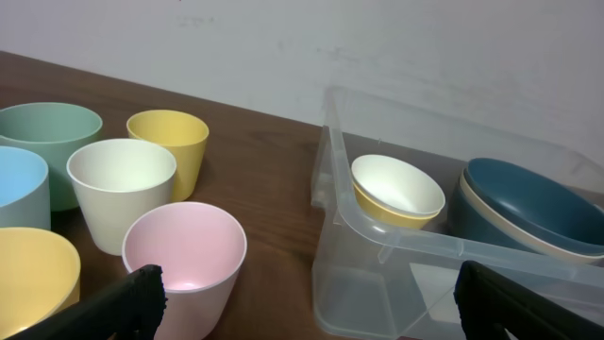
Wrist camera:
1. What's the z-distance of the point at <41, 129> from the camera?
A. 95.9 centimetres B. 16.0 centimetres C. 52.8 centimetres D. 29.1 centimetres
D. 29.1 centimetres
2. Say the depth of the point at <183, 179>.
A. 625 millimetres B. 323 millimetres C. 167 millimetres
B. 323 millimetres
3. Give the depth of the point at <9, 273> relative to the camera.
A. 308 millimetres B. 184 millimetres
B. 184 millimetres
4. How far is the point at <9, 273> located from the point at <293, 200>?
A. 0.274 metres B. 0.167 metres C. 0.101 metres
A. 0.274 metres
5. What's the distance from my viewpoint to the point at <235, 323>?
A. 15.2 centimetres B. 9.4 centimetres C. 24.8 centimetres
C. 24.8 centimetres
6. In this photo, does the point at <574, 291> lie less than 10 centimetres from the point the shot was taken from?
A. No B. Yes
A. No
